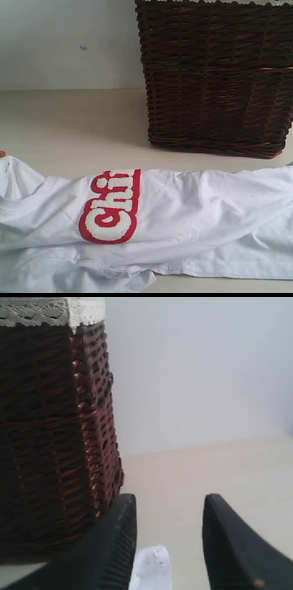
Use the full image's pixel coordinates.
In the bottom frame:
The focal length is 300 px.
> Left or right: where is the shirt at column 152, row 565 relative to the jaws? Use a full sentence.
In this image, the shirt at column 152, row 565 sits on the gripper's left.
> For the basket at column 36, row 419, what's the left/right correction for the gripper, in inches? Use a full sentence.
The off-center distance of the basket at column 36, row 419 from the gripper centerline is 5.8 in left.
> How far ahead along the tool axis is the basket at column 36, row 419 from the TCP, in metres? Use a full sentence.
The along-axis distance from the fingertips to the basket at column 36, row 419 works out to 0.222 m.
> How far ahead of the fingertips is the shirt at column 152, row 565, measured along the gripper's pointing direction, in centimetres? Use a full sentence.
Along the tool axis, the shirt at column 152, row 565 sits beyond the tool tip by 19.8 cm.
